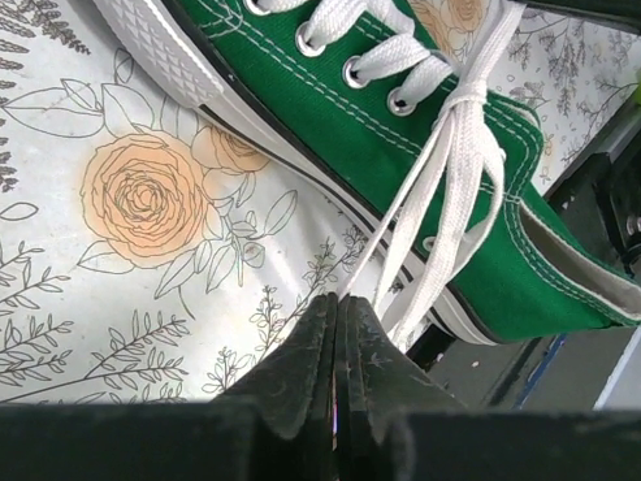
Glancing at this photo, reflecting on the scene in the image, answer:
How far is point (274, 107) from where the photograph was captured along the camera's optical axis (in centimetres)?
16.6

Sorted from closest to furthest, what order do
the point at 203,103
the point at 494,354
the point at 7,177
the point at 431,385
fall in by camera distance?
1. the point at 431,385
2. the point at 7,177
3. the point at 203,103
4. the point at 494,354

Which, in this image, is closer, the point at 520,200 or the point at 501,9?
the point at 501,9

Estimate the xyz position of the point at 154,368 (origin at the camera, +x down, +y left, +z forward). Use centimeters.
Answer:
(3.9, 5.1, 17.5)

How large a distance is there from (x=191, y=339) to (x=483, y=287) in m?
0.108

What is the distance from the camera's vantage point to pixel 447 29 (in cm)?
26.3

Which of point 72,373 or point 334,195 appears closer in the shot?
point 72,373

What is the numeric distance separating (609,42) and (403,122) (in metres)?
0.272

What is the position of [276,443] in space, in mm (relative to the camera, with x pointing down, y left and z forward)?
(15, 3, 41)

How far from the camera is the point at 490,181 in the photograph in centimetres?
17.6

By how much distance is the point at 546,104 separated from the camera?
1.038 feet

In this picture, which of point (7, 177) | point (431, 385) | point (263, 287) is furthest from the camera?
point (263, 287)

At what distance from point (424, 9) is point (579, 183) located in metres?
0.155

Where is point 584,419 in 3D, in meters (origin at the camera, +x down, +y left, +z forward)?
(0.010, -0.015, 0.032)

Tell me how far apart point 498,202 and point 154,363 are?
121 millimetres

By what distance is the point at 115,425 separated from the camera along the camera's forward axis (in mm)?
33

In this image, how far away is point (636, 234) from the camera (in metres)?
0.361

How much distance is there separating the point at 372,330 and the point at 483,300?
0.388 ft

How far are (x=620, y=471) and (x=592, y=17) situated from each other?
184 millimetres

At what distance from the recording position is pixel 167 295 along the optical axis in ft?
0.582

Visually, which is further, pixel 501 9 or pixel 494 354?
pixel 494 354

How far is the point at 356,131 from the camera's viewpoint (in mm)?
172

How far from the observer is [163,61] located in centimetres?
16.0
